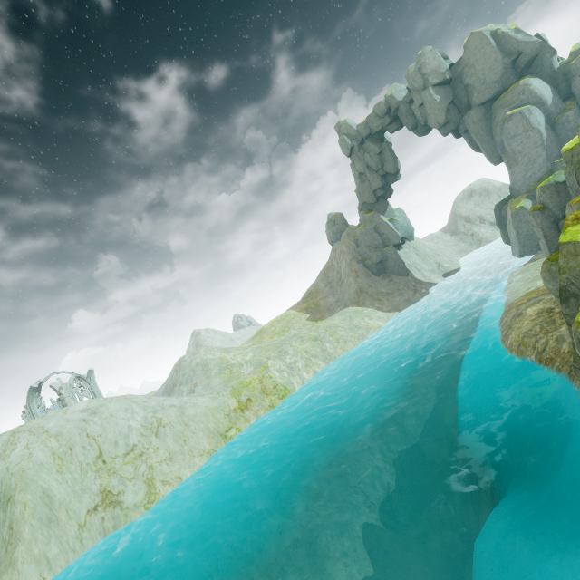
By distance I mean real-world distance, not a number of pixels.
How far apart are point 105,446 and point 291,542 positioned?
47.7 feet

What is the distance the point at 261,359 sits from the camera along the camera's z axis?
3188 centimetres

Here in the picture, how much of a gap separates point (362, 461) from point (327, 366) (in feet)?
33.6

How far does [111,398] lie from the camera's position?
24.3 meters

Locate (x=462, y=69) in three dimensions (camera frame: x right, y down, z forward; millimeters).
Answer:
(20966, -26799, 35219)

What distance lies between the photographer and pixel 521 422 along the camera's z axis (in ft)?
40.4

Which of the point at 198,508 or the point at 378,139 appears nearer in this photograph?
the point at 198,508

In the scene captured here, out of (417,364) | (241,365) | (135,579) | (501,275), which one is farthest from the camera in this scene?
(501,275)

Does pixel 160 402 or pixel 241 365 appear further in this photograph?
pixel 241 365

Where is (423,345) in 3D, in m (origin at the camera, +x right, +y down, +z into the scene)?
(14.18, 5.91, 30.77)

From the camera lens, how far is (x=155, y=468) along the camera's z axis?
2061 centimetres

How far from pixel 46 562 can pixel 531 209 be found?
34.9m

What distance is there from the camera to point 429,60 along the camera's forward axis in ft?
119

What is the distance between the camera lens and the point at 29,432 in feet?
67.8

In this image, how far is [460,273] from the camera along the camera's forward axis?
44.1 metres

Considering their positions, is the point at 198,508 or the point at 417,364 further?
the point at 417,364

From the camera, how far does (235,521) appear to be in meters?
17.1

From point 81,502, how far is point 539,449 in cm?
2496

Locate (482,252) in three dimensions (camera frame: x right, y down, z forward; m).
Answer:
(38.23, -7.47, 57.56)

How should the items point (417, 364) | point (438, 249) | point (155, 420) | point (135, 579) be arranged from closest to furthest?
point (135, 579)
point (155, 420)
point (417, 364)
point (438, 249)

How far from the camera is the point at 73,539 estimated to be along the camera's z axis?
17.3 m

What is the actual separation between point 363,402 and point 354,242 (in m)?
29.3

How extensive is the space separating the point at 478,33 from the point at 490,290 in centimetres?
3043
